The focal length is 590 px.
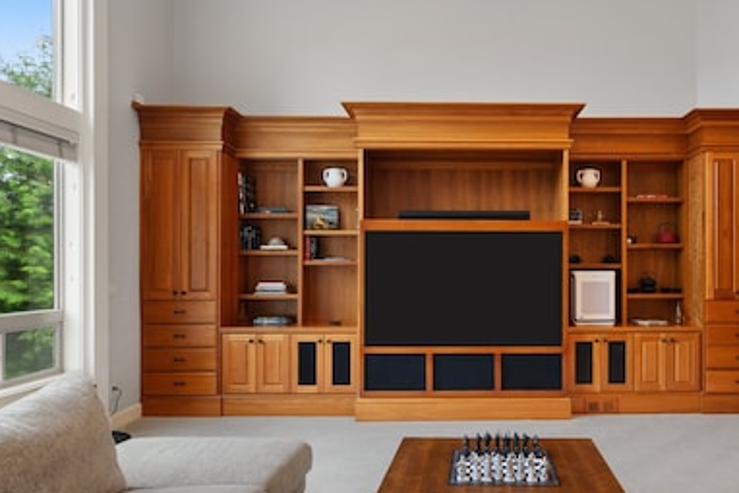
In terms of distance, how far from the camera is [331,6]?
219 inches

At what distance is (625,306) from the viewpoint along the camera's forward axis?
16.2 ft

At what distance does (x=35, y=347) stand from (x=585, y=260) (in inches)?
167

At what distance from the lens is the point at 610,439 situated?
3880mm

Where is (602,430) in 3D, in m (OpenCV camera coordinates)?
(1.73, 1.37, 4.13)

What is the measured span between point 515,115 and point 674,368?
2.47m

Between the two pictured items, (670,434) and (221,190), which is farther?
(221,190)

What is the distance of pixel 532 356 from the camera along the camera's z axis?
14.9 feet

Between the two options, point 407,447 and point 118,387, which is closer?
point 407,447

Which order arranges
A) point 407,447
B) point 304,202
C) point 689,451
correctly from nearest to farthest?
point 407,447
point 689,451
point 304,202

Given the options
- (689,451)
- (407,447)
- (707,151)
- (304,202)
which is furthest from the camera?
(304,202)

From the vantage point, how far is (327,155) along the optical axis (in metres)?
5.17

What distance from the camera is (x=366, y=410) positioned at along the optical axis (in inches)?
184

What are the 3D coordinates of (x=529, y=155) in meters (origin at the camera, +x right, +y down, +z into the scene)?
(1.38, -0.78, 4.89)

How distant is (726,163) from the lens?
443 cm

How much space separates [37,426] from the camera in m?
1.95

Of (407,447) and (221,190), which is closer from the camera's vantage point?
(407,447)

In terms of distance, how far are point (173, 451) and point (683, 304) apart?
166 inches

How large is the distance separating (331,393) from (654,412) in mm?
2667

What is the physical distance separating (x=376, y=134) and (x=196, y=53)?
203 cm

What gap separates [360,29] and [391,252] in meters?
2.20

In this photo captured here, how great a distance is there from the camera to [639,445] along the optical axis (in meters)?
3.72

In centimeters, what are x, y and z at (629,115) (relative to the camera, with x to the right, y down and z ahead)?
(242, -123, 515)
